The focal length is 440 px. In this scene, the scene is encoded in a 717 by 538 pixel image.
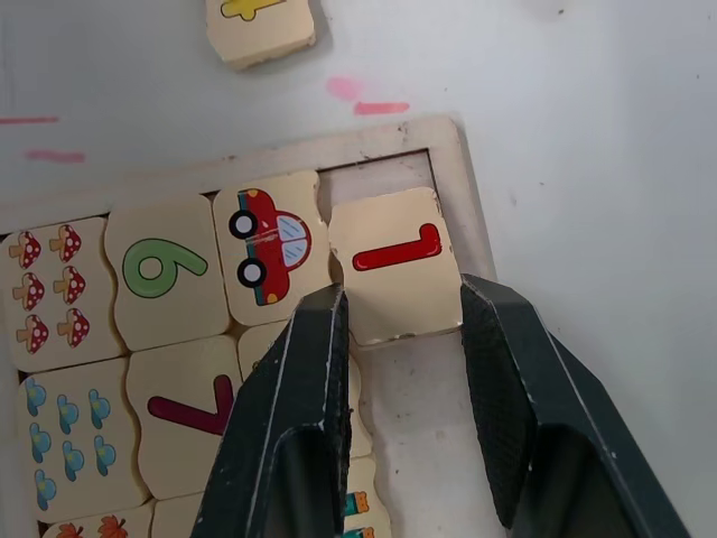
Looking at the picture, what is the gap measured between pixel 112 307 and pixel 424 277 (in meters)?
0.078

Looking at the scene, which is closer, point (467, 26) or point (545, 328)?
point (545, 328)

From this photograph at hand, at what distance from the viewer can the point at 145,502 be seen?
10.5 centimetres

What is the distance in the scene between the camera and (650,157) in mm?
113

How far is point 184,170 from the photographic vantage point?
0.113m

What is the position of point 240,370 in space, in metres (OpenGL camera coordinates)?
(-0.028, -0.026, -0.107)

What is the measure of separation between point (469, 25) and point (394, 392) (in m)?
0.098

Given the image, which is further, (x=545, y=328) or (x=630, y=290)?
(x=630, y=290)

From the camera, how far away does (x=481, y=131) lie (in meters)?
0.114

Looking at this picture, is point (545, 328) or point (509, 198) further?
point (509, 198)

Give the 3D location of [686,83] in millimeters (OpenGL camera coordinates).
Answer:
(88, 48, -114)

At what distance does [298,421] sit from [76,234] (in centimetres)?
8.7

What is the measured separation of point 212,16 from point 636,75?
0.373 feet

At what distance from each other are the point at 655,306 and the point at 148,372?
0.425ft

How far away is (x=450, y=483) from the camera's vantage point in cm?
10.7

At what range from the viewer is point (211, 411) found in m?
0.106

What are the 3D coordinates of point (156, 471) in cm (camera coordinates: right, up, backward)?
(-4.9, -5.0, -10.6)

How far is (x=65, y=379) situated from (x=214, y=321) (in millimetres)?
41

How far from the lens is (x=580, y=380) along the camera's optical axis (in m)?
0.065

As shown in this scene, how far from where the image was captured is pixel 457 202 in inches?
4.37

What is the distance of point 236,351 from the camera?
4.22 inches
